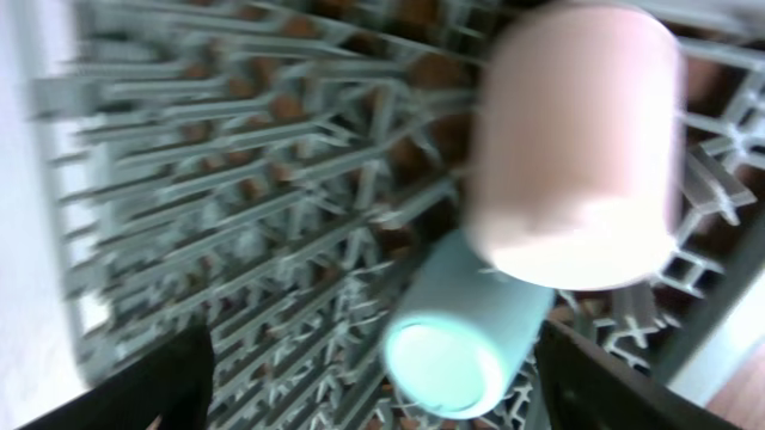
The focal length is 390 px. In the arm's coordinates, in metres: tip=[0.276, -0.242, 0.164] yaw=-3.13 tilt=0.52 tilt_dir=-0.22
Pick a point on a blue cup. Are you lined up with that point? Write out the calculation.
Blue cup: at (460, 317)
Going straight down, the gripper lands at: (511, 201)
Offset right in the picture ≈ 0.001 m
Offset up in the picture ≈ -0.028 m
Picture right, in the arm's axes = (cos(yaw), sin(yaw)) = (cos(-3.13), sin(-3.13)) = (-1.000, -0.012)
Picture up, in the arm's axes = (-sin(yaw), cos(yaw)) = (0.012, -1.000)
Move = offset right · picture right + offset up · picture up = 0.001 · (-1.000, -0.012) + (-0.028) · (0.012, -1.000) = (-0.001, 0.028) m
Target = tip + move = (0.276, -0.242) + (-0.001, 0.028) = (0.275, -0.214) m
Length of the move = √((-0.001)² + 0.028²) = 0.028 m
Lined up (within 0.02 m)? 0.028 ≥ 0.02, so no
